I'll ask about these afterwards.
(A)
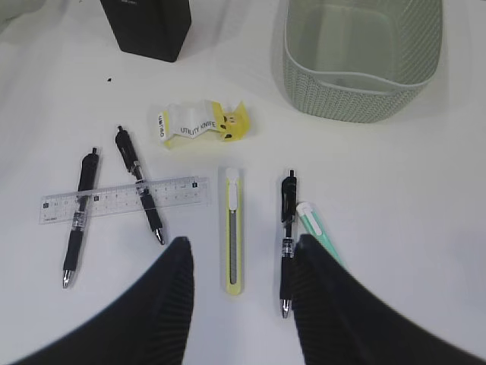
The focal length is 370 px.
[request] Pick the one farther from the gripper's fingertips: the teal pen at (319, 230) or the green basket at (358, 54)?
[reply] the green basket
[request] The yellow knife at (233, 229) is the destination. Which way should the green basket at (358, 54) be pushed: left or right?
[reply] left
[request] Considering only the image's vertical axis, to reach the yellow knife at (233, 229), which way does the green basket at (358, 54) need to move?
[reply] down
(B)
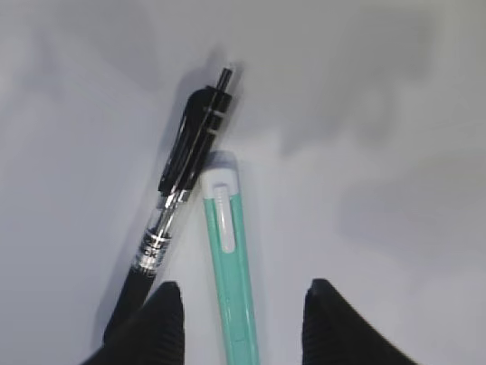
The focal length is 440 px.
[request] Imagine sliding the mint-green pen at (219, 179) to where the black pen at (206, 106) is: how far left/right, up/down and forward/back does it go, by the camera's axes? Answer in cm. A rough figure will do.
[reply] left: 0 cm, up: 3 cm and back: 1 cm
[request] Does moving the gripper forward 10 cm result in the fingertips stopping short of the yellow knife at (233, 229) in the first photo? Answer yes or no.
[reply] yes
